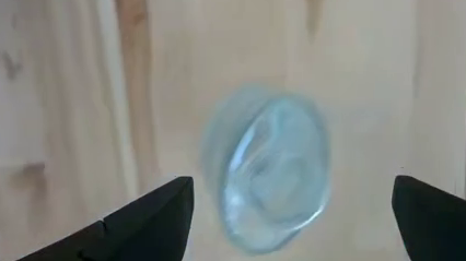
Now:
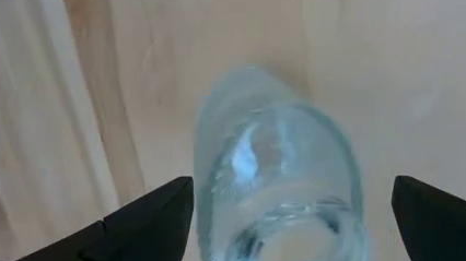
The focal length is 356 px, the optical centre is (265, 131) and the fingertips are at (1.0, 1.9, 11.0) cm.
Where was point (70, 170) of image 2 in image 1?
[104, 157]
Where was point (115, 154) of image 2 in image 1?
[140, 148]
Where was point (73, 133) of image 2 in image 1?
[111, 128]
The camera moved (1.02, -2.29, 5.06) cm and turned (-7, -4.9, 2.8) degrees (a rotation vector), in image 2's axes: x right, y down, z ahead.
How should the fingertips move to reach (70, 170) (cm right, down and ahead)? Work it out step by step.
In image 1: (104, 157)
Lens distortion: small
Corrected for the turn = (104, 157) rotated by (7, 4.9, -2.8) degrees = (140, 120)
Shift in x = 140 - 70 = 70 px
Pixels from centre = 140 - 265 = -125 px
Depth = (focal length * move right - pixels from centre * move ahead) / shift = (356 * 1.02 - (-125) * 5.06) / 70 = (363.12 - (-632.5)) / 70 = 995.62 / 70 = 14.2 cm
Right of the camera = (x - centre x) * depth / focal length = (70 - 265) * 14.2 / 356 = -7.8 cm
Down from the camera = (y - centre y) * depth / focal length = (170 - 131) * 14.2 / 356 = 1.6 cm
Offset = (right, down, depth) - fingertips = (-7.8, 1.6, 14.2) - (1.0, 1.9, 11.0) = (-8.8, -0.3, 3.2) cm
Between the fingers? no
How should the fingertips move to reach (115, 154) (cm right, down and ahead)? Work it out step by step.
In image 1: (140, 148)
Lens distortion: small
Corrected for the turn = (140, 148) rotated by (7, 4.9, -2.8) degrees = (173, 110)
Shift in x = 173 - 115 = 58 px
Pixels from centre = 173 - 265 = -92 px
Depth = (focal length * move right - pixels from centre * move ahead) / shift = (356 * 1.02 - (-92) * 5.06) / 58 = (363.12 - (-465.52)) / 58 = 828.64 / 58 = 14.3 cm
Right of the camera = (x - centre x) * depth / focal length = (115 - 265) * 14.3 / 356 = -6.0 cm
Down from the camera = (y - centre y) * depth / focal length = (154 - 131) * 14.3 / 356 = 0.9 cm
Offset = (right, down, depth) - fingertips = (-6.0, 0.9, 14.3) - (1.0, 1.9, 11.0) = (-7.0, -1.0, 3.3) cm
Between the fingers? no
